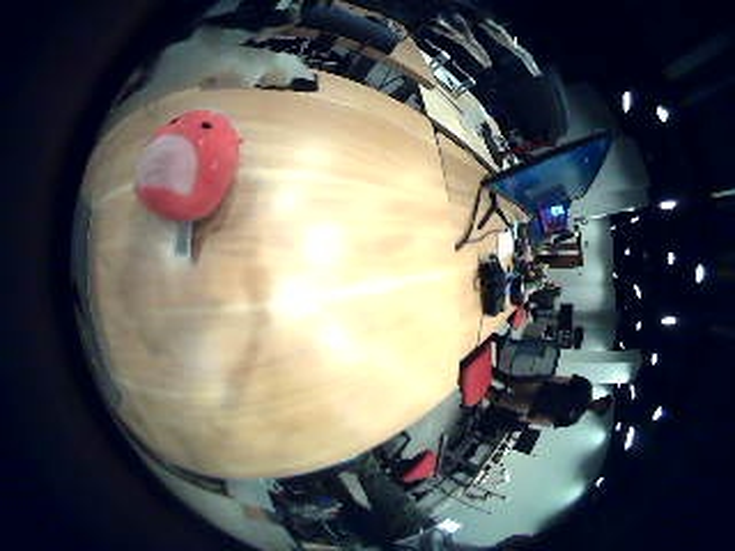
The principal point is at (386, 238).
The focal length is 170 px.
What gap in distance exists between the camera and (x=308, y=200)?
0.210 meters

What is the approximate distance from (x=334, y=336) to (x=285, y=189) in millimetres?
201

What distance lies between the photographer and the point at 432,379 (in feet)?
1.021

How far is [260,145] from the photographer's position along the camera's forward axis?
0.173 meters

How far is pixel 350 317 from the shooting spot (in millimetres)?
227

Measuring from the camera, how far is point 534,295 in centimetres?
165.5

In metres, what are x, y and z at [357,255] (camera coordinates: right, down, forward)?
(-0.039, 0.006, 0.243)

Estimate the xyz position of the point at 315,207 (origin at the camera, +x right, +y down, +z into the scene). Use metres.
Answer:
(-0.090, -0.058, 0.215)

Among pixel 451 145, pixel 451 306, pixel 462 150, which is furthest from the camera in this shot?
pixel 462 150

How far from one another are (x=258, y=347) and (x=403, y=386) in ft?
0.831

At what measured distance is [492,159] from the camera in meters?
0.819

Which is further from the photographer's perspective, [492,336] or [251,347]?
[492,336]

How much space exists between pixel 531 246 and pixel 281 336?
1.506 metres

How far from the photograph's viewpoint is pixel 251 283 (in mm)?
162

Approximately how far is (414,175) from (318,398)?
1.380 feet

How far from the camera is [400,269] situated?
0.942 feet

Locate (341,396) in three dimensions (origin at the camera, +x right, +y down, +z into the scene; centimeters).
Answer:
(-6.3, 21.1, 20.1)

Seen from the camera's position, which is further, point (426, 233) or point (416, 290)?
point (426, 233)

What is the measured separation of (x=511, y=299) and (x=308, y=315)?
97.9cm

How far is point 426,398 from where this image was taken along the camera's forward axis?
0.971 ft

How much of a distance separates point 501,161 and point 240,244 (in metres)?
1.281

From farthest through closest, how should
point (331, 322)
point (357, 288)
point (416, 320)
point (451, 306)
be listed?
point (451, 306)
point (416, 320)
point (357, 288)
point (331, 322)

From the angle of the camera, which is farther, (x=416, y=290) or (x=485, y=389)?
(x=485, y=389)
